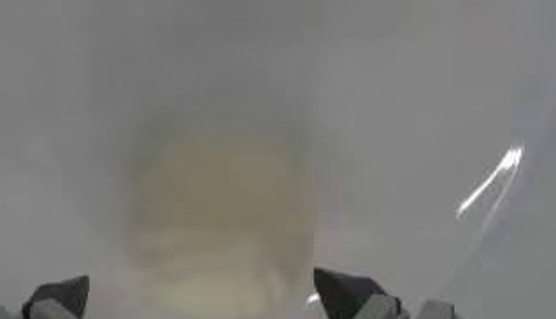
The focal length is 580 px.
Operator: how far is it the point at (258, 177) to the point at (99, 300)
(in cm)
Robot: around 8.8 cm
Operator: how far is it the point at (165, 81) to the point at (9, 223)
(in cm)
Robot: around 8.7 cm
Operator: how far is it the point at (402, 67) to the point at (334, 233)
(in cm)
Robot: around 8.4 cm
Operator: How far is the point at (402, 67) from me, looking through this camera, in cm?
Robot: around 28.2 cm
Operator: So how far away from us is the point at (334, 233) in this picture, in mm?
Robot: around 280 mm
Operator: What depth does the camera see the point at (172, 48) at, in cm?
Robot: around 24.1 cm
